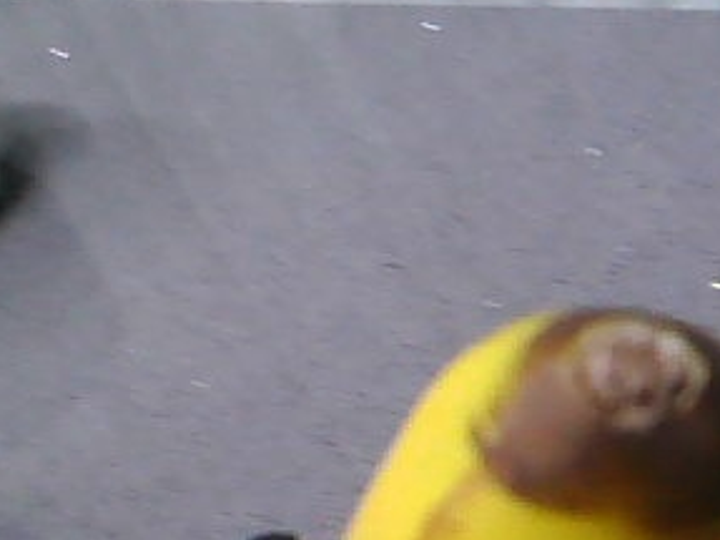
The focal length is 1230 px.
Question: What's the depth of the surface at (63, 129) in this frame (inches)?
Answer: 37.3 inches.

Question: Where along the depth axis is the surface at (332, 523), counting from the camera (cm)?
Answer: 50.0 centimeters.

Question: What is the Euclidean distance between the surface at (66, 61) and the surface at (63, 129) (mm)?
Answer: 140 millimeters.

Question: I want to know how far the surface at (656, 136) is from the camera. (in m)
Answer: 0.623 meters.

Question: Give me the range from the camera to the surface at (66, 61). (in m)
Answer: 1.066 meters.

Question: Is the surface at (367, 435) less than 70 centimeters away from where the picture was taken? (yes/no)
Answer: Yes.

